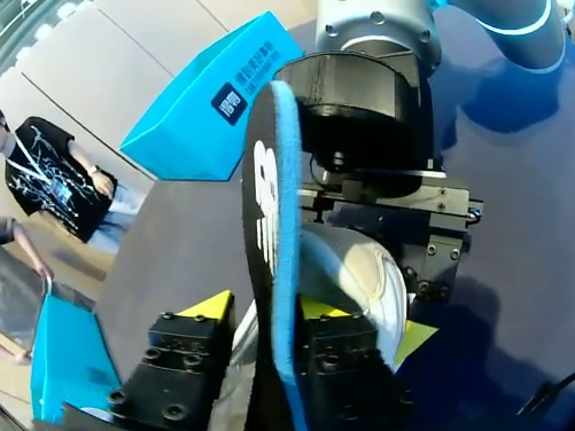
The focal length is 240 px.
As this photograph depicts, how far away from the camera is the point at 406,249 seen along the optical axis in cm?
18.1

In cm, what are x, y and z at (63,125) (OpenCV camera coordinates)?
(-141.3, -55.6, 96.4)

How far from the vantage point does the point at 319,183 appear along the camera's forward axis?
172 millimetres

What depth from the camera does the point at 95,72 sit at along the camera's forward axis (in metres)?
1.048

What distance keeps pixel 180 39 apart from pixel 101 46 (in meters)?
0.693

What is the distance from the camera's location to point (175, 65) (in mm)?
1520

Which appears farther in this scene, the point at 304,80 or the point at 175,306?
the point at 175,306

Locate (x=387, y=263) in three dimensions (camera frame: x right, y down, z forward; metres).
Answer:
(0.047, 0.022, 0.105)

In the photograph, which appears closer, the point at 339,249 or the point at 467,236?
the point at 339,249

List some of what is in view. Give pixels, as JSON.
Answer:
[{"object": "insole", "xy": [269, 183]}]

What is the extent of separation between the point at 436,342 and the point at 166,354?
6.56 inches

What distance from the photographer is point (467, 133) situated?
0.613ft

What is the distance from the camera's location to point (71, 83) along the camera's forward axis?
93.0 cm

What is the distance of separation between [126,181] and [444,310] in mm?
1766

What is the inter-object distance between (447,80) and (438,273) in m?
0.265

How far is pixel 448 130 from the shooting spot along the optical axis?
20.2 cm

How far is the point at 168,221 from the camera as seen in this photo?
0.419 metres

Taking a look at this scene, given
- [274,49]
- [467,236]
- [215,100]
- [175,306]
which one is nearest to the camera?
[467,236]
